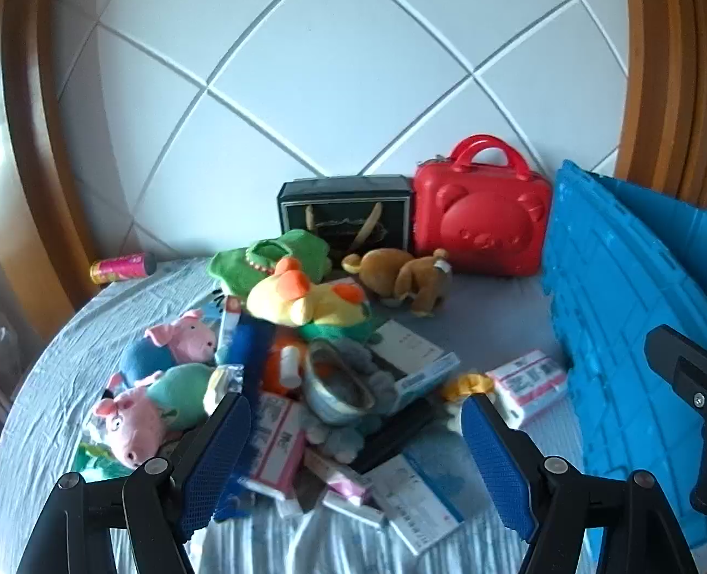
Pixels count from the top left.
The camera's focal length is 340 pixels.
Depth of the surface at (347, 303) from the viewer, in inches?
18.3 inches
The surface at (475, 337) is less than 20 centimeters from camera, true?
no
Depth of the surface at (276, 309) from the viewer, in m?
0.440 meters
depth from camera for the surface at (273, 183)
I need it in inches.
30.0 inches
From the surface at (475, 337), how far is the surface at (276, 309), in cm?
34.7 centimeters
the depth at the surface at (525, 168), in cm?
57.7 centimeters
